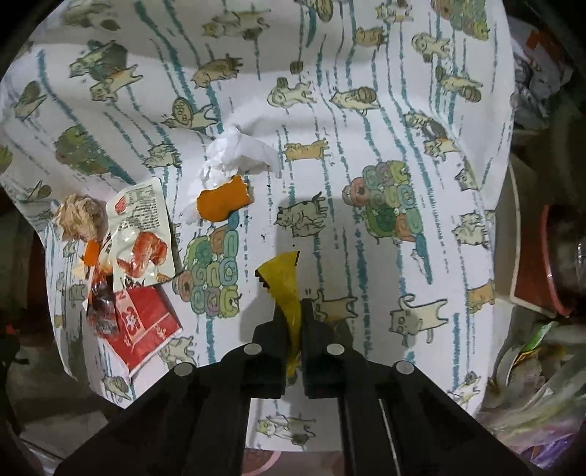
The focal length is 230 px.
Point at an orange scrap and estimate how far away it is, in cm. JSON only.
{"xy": [216, 204], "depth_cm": 17.2}
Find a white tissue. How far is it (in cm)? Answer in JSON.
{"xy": [229, 154], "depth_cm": 16.5}
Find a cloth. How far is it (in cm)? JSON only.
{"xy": [387, 123], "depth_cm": 18.5}
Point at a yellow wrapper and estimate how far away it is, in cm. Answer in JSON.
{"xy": [285, 280], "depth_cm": 10.3}
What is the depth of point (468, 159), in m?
0.167
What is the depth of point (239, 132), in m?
0.166
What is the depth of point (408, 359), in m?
0.139
